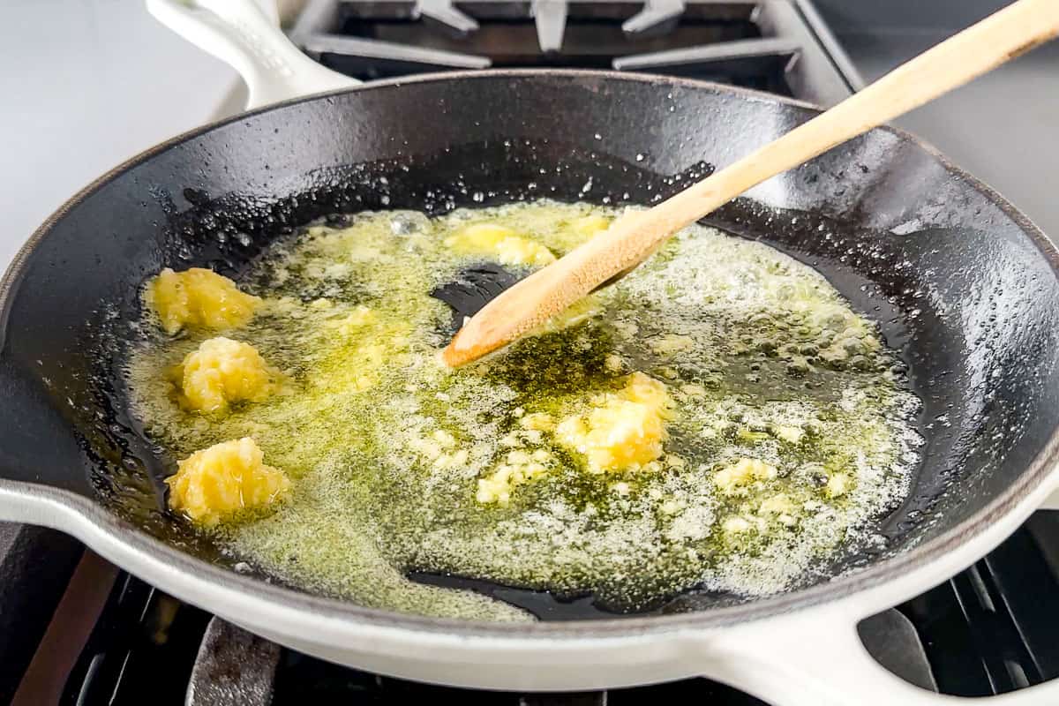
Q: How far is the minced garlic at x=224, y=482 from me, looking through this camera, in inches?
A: Roughly 13 inches.
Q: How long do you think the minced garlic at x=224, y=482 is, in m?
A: Roughly 0.03 meters.
